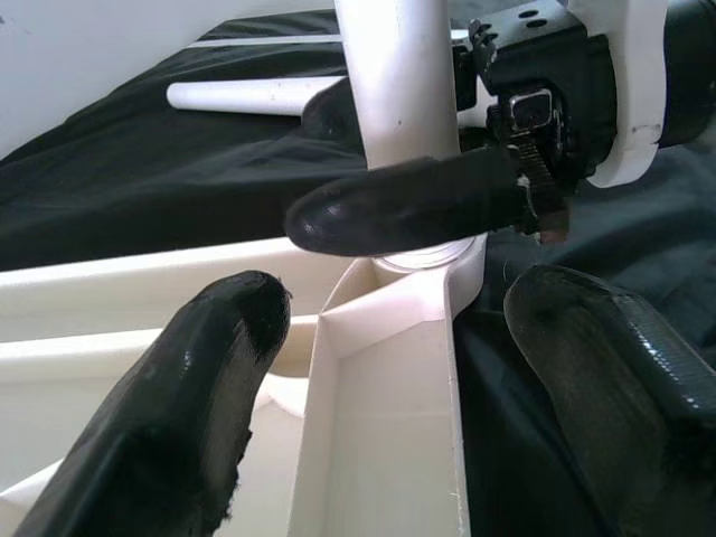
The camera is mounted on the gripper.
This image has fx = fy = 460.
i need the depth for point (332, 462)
17.0 centimeters
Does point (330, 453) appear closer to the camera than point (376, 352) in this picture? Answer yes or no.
yes
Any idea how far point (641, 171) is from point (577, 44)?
4.3 centimeters
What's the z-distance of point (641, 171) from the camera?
13.8 centimeters
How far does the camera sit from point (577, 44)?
12.7 centimeters
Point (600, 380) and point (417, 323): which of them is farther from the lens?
point (417, 323)
